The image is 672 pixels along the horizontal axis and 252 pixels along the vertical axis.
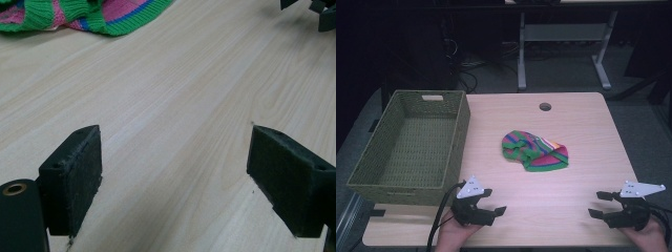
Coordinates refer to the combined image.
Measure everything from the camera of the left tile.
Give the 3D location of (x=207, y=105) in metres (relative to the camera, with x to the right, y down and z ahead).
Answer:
(0.032, -0.017, 0.191)

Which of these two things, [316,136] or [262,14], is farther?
[262,14]

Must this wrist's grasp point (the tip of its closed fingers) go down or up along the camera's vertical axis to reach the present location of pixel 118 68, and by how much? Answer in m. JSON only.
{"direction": "up", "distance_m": 0.056}

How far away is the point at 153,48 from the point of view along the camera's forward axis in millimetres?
220

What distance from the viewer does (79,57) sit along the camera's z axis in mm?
191

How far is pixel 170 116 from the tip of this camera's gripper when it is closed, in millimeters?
64

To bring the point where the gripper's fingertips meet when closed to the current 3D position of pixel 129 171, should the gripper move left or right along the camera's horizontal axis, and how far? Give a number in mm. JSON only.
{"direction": "left", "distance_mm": 28}

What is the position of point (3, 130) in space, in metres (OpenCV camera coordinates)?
(-0.105, 0.003, 0.138)

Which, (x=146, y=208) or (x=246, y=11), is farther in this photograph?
(x=246, y=11)

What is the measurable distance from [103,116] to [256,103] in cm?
13.4

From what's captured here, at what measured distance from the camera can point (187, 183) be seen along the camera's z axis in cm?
14.7

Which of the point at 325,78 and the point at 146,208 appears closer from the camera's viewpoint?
the point at 146,208

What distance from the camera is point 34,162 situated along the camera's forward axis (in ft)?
0.432

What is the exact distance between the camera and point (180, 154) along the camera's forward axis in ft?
0.518

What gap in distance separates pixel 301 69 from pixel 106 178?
239mm

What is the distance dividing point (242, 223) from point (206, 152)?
1.98 inches

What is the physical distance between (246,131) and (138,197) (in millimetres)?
102

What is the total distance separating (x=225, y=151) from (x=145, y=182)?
64 mm

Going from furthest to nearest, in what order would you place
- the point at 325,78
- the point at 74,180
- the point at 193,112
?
the point at 325,78 > the point at 193,112 > the point at 74,180

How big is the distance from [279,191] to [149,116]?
0.354 ft

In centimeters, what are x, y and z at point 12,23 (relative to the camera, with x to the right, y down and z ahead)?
(-13.1, -8.7, 18.3)

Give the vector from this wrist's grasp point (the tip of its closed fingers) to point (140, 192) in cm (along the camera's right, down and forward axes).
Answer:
(-2.1, 3.4, 2.3)

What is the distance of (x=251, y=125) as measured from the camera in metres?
0.190

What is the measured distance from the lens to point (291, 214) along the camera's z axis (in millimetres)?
76

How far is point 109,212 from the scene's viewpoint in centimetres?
12.6

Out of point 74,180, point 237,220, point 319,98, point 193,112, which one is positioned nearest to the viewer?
point 74,180

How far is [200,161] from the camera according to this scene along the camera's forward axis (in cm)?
15.9
